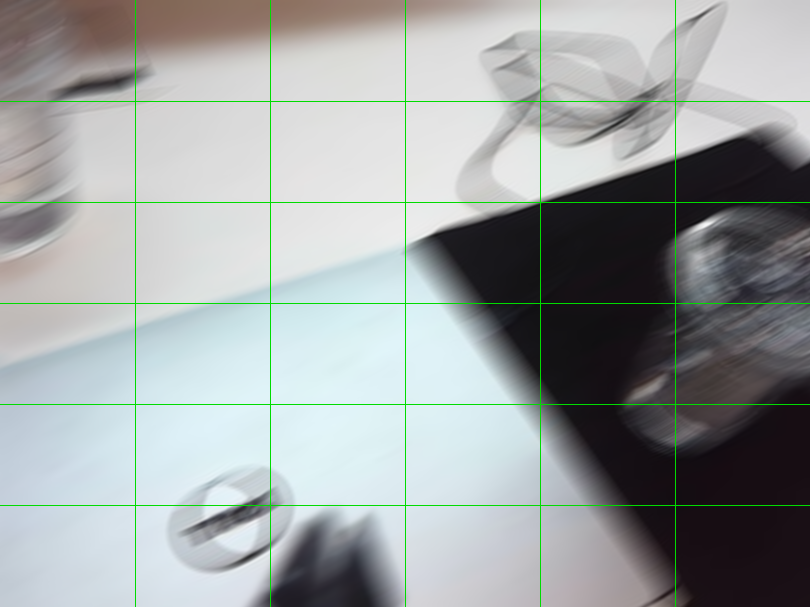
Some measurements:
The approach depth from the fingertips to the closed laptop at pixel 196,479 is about 0.183 metres.
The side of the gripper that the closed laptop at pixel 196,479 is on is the left.
